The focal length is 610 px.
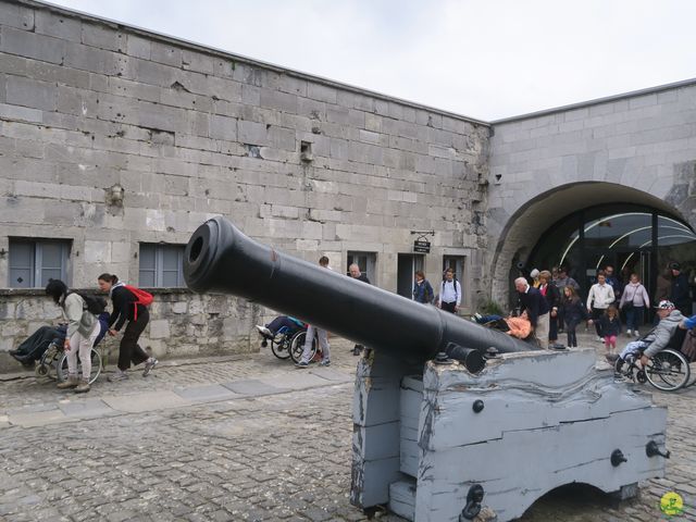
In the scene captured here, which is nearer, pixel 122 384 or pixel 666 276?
pixel 122 384

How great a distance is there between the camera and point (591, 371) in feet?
12.3

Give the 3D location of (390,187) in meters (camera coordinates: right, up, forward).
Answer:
(0.91, 1.56, 12.85)

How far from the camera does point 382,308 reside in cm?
321

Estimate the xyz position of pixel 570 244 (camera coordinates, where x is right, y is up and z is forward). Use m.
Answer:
(5.81, 0.44, 15.84)

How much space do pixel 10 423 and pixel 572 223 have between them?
45.0 ft

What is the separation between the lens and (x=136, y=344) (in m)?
8.25

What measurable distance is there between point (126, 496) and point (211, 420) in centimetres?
207

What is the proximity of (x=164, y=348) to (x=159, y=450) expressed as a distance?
15.6 feet

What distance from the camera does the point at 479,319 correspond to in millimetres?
5746

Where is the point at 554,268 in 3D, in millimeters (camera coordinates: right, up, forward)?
(5380, -185, 15828)

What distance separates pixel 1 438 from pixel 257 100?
710 centimetres

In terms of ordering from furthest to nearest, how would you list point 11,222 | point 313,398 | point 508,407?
point 11,222, point 313,398, point 508,407

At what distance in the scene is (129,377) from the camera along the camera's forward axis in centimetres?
820

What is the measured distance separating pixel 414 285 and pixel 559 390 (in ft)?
30.3

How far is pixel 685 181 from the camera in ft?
38.5

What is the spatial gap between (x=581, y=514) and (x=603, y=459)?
37cm

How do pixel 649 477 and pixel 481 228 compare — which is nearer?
pixel 649 477

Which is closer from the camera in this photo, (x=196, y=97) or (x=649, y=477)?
(x=649, y=477)

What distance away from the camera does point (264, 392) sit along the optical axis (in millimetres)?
7445

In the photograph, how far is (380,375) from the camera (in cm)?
363

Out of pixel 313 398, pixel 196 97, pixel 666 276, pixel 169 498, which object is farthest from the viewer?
pixel 666 276

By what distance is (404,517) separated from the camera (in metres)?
3.57
